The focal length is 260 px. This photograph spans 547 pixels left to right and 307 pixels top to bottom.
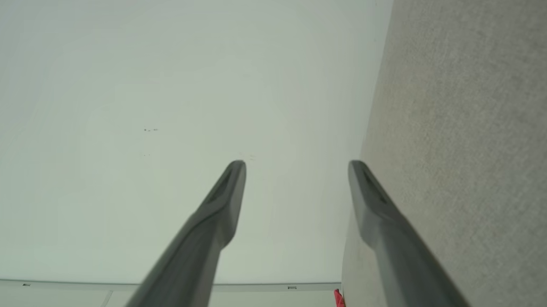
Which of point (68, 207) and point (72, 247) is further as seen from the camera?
point (72, 247)

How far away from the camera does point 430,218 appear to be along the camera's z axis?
0.217 metres

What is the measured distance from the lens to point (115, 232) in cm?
97.6

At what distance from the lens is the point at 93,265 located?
3.648ft

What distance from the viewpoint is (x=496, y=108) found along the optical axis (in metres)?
0.143

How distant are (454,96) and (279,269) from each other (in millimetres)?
1050

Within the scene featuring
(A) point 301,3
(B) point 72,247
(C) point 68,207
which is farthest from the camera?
(B) point 72,247

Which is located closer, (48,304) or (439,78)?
(439,78)

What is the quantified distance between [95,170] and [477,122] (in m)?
0.915

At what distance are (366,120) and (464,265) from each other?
50.2cm

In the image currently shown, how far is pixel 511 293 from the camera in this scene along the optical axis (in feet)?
0.440

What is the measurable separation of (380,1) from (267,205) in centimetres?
63.3

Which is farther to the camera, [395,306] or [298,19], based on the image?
[298,19]

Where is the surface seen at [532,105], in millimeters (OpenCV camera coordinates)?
(134, -25, 120)

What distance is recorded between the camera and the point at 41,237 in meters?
1.020

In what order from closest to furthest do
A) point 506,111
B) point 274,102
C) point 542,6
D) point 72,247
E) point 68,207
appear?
point 542,6 → point 506,111 → point 274,102 → point 68,207 → point 72,247

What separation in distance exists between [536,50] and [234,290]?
125.5 centimetres

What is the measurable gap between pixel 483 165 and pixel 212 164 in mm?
679

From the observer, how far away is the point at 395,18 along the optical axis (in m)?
0.301

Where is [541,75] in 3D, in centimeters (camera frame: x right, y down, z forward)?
(13.4, -3.9, 11.4)

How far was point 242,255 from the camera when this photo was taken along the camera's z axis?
1035 mm

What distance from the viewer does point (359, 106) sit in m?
0.616

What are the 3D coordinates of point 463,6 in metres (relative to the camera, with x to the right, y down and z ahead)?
(0.135, -0.105, 0.170)
